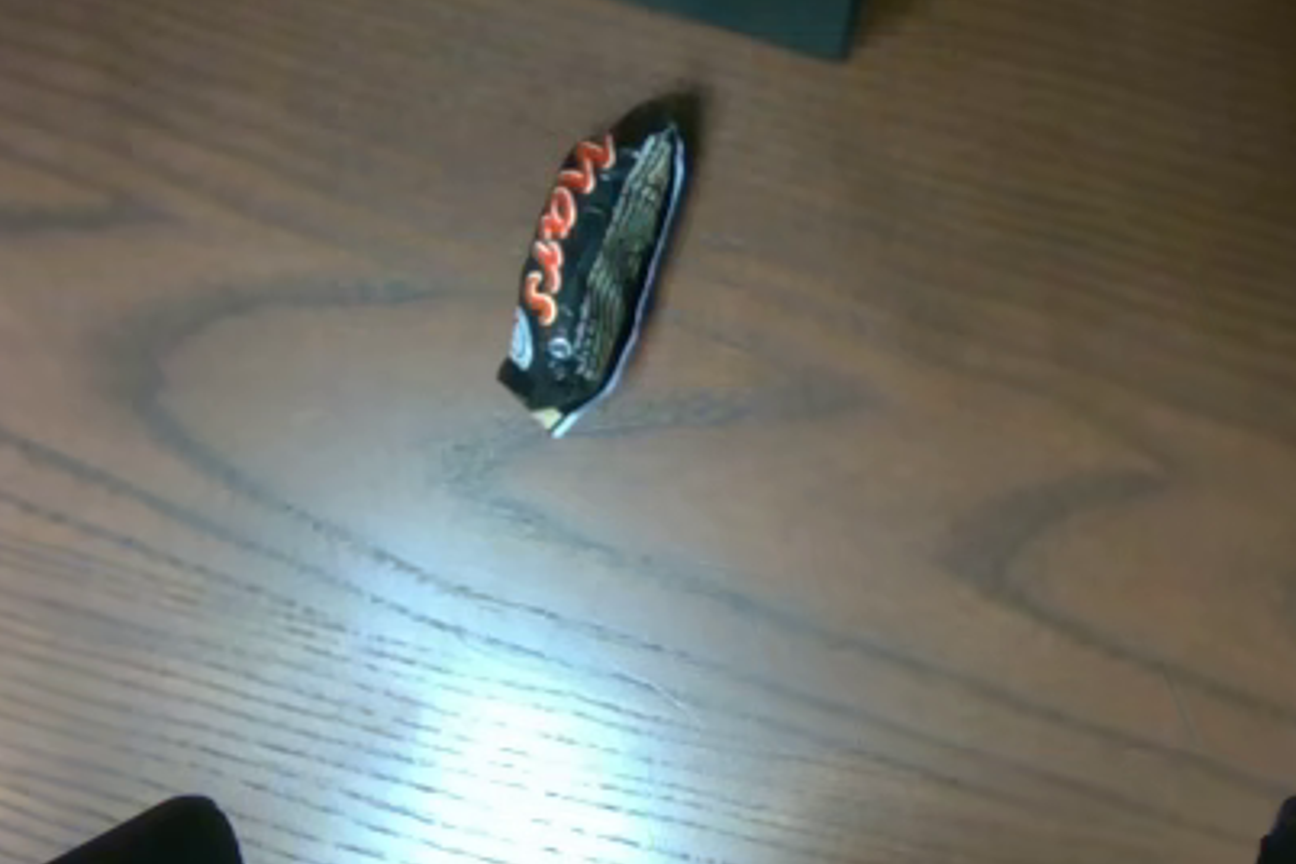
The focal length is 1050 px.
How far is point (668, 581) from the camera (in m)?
0.28
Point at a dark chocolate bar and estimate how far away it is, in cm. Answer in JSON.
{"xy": [604, 227], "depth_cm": 24.8}
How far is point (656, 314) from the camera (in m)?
0.28
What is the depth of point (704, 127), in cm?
26.9
